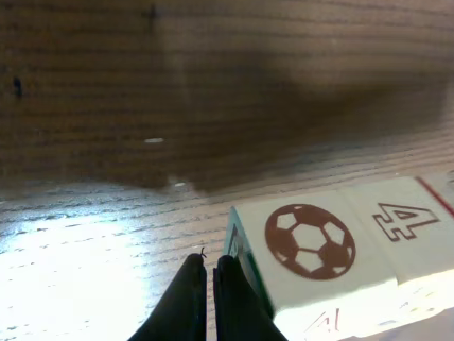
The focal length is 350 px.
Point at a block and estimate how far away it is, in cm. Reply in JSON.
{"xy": [432, 250], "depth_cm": 8.9}
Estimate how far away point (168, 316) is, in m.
0.061
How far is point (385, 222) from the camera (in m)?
0.094
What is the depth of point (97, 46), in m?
0.089
